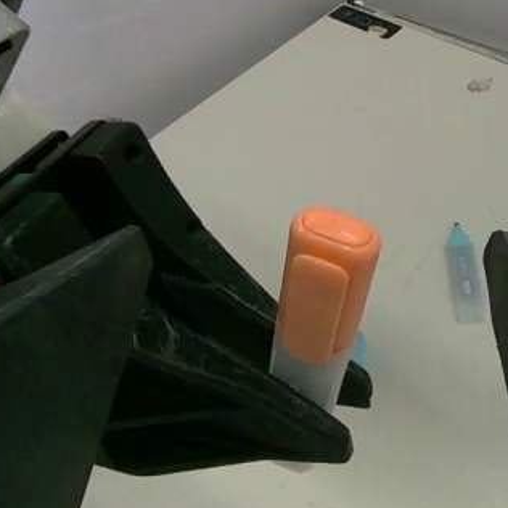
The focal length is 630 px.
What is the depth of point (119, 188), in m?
0.188
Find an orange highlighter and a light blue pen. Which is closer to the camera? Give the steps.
Orange highlighter: at (331, 246), depth ≈ 15.1 cm
Light blue pen: at (463, 272), depth ≈ 54.8 cm
Comparison: 15.1 < 54.8
Answer: orange highlighter
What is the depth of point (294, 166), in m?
0.682
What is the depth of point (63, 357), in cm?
10.8
